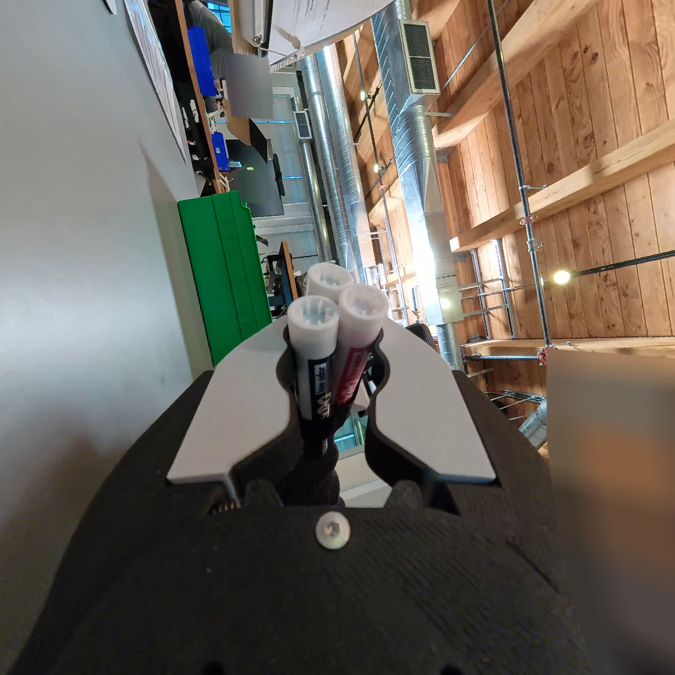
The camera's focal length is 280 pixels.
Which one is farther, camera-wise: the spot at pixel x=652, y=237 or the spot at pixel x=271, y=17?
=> The spot at pixel x=652, y=237.
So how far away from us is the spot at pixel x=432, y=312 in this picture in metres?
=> About 3.10 m.
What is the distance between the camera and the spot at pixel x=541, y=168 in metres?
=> About 2.56 m.
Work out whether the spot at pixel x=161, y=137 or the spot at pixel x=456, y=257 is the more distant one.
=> The spot at pixel x=456, y=257.
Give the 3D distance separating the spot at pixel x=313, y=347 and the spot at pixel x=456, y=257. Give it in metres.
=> About 3.96 m.
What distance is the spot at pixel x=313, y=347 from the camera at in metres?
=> About 0.10 m.
